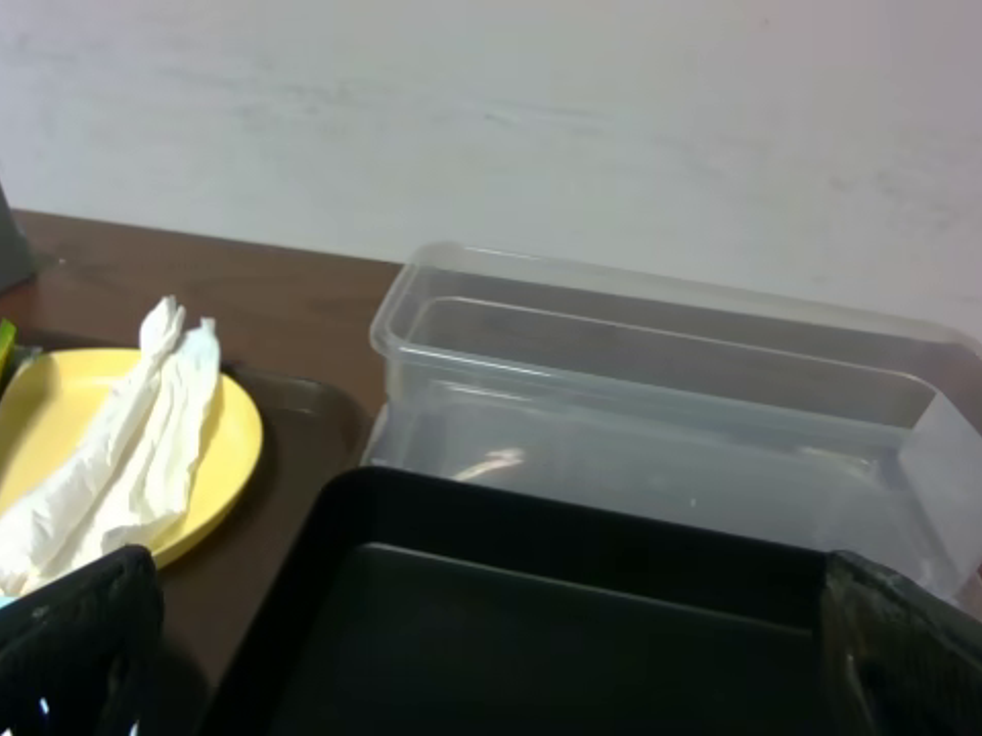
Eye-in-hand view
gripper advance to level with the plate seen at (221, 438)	23 cm.
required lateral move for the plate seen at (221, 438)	Left.
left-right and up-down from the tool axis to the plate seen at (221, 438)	Left: 14 cm, then down: 11 cm.
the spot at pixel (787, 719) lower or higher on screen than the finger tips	Lower.
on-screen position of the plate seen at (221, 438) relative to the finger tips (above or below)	Above.
